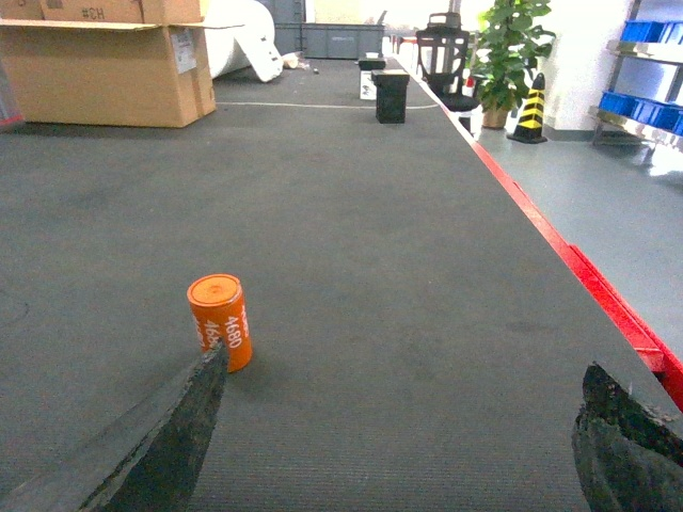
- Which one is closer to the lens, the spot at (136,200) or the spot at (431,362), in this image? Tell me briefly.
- The spot at (431,362), it seems.
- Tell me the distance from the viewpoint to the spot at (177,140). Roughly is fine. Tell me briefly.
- Depth: 42 inches.
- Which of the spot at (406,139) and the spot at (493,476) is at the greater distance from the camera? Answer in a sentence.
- I'd go with the spot at (406,139).
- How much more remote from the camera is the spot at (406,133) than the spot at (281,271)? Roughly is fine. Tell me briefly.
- Looks like 24 inches.
